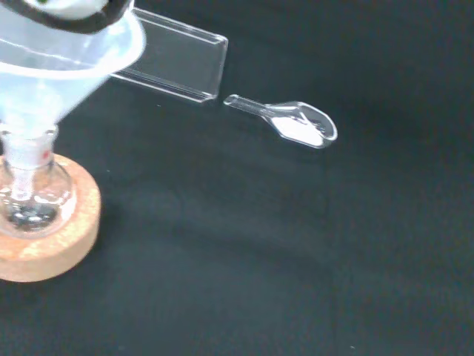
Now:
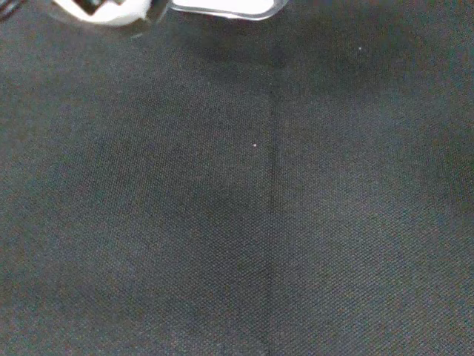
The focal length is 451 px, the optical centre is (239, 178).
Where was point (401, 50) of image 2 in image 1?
[373, 166]
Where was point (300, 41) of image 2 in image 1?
[335, 155]
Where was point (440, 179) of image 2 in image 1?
[389, 218]
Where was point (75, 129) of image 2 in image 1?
[254, 176]
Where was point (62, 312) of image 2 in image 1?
[262, 241]
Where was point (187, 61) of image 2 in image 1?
[292, 155]
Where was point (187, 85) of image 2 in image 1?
[294, 166]
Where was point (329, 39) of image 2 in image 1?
[346, 157]
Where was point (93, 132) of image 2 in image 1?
[261, 178]
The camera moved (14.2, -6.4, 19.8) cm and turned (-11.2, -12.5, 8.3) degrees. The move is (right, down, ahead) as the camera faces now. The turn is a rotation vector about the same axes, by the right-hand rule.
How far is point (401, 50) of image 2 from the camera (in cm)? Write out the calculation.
Same point in image 1: (373, 166)
Lens distortion: small
Without the rotation = (373, 166) rotated by (11.2, 12.5, -8.3) degrees = (485, 41)
Disparity in x = 485 - 401 = 84 px
Pixels from centre = 485 - 239 = 246 px
Depth = (focal length · move right - pixels from centre · move ahead) / disparity = (451 · 14.2 - 246 · 19.8) / 84 = (6404.2 - 4870.8) / 84 = 1533.4 / 84 = 18.3 cm
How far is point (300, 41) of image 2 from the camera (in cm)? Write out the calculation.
Same point in image 1: (335, 155)
Lens distortion: small
Without the rotation = (335, 155) rotated by (11.2, 12.5, -8.3) degrees = (438, 36)
Disparity in x = 438 - 300 = 138 px
Pixels from centre = 438 - 239 = 199 px
Depth = (focal length · move right - pixels from centre · move ahead) / disparity = (451 · 14.2 - 199 · 19.8) / 138 = (6404.2 - 3940.2) / 138 = 2464 / 138 = 17.9 cm
